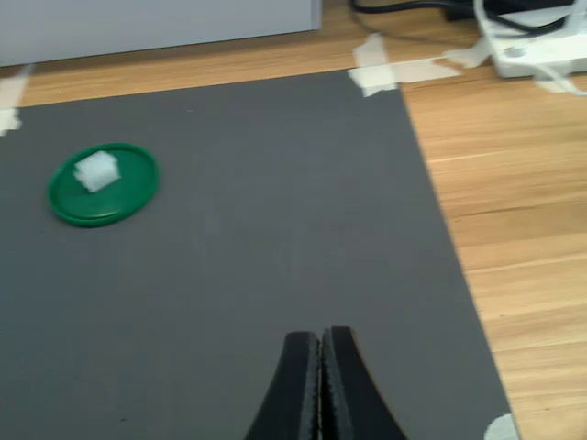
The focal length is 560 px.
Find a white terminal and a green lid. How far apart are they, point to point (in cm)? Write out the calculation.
White terminal: pixel (95, 171), depth ≈ 44.5 cm
Green lid: pixel (128, 196), depth ≈ 44.7 cm
Gap in the image plane ≈ 3.2 cm
Depth gap = 44.7 - 44.5 = 0.2 cm
Total distance = sqrt(gap in the image plane^2 + depth gap^2) = sqrt(3.2^2 + 0.2^2) = 3.2 cm
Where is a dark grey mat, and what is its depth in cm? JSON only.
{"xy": [275, 229], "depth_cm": 42.1}
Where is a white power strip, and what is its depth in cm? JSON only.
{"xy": [540, 54], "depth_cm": 50.9}
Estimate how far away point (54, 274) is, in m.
0.406
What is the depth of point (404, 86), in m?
0.521
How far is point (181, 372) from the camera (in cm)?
35.2
